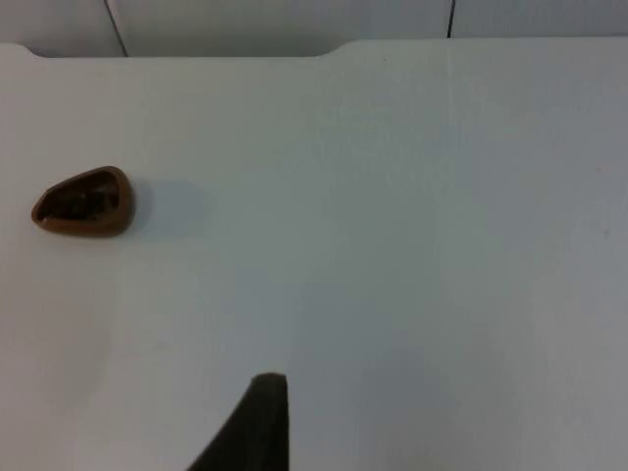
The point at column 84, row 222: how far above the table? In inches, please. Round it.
It's 1 in up.

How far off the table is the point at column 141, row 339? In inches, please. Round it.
It's 0 in up.

